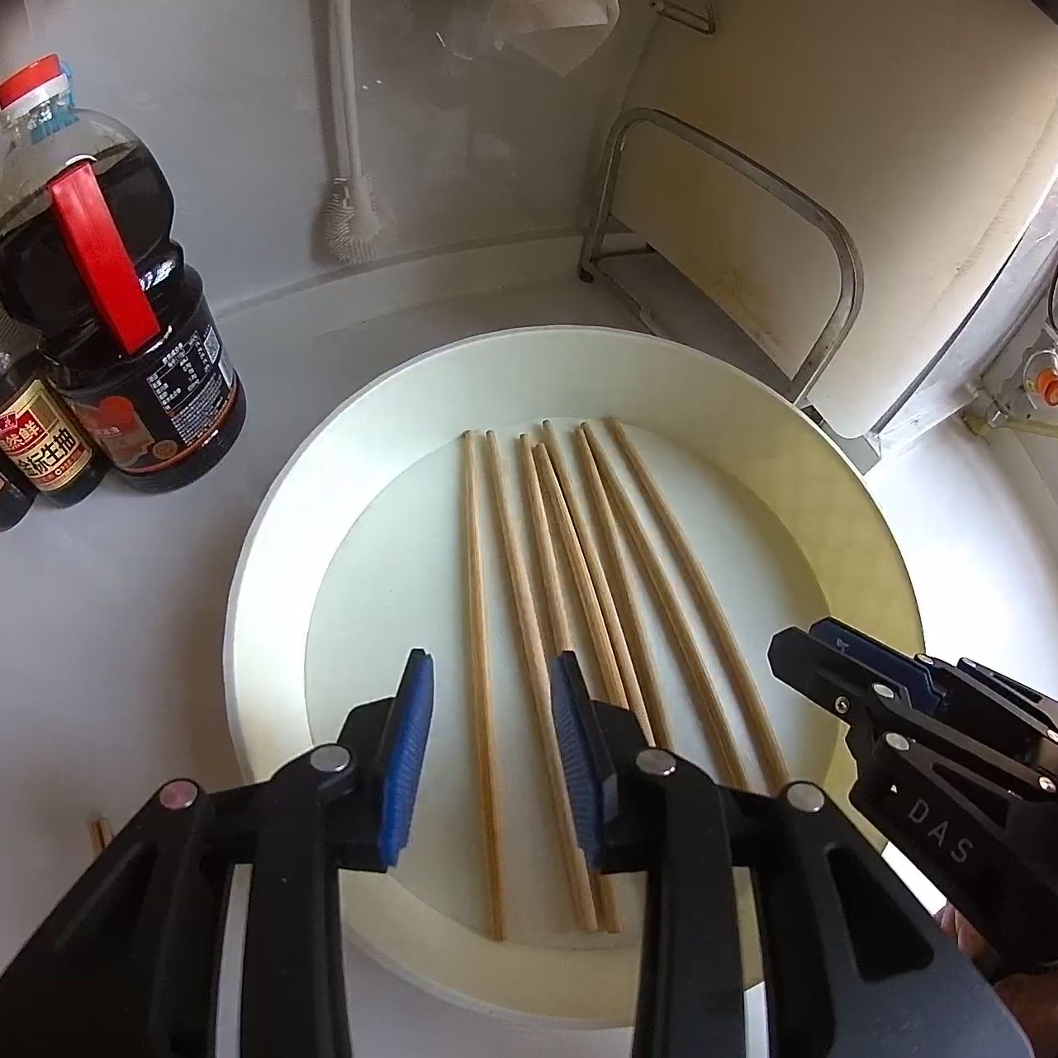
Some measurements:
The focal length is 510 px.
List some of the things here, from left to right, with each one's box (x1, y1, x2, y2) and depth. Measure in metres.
1. wooden chopstick: [518, 434, 621, 934]; 0.163 m
2. wooden chopstick: [534, 444, 628, 709]; 0.203 m
3. wooden chopstick: [542, 420, 655, 745]; 0.222 m
4. wooden chopstick: [575, 425, 673, 751]; 0.210 m
5. wooden chopstick: [583, 425, 750, 790]; 0.195 m
6. wooden chopstick: [605, 418, 790, 793]; 0.184 m

